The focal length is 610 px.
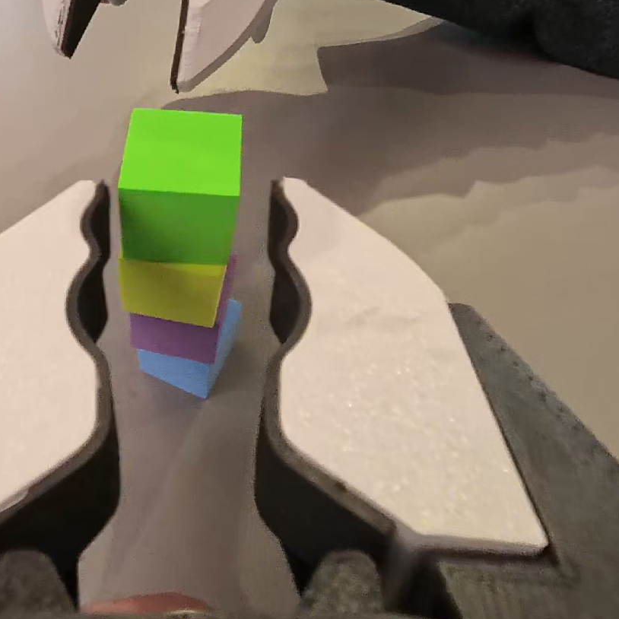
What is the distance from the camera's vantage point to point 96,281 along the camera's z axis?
0.317 ft

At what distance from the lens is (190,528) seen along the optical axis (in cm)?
18.4

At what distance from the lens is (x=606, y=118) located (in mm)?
325

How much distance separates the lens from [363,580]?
6.3 centimetres

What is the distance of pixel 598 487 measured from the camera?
0.077 meters

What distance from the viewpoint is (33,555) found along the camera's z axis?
0.191ft
